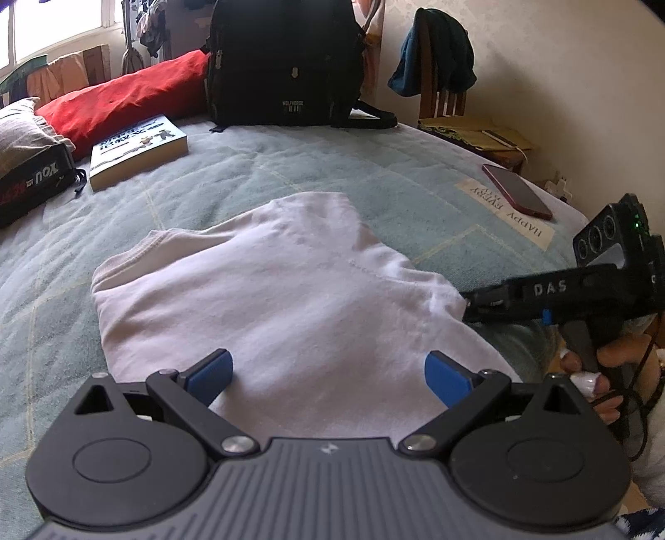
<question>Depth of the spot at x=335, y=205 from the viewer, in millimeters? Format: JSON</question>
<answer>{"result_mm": 262}</answer>
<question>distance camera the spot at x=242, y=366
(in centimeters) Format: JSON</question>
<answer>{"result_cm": 15.3}</answer>
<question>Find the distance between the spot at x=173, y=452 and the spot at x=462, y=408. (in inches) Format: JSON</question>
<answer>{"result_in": 2.8}</answer>
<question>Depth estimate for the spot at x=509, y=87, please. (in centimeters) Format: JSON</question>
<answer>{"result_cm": 108.1}</answer>
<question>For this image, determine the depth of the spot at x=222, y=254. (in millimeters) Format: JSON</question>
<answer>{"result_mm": 213}</answer>
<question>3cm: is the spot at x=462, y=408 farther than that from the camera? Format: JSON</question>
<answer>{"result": true}</answer>
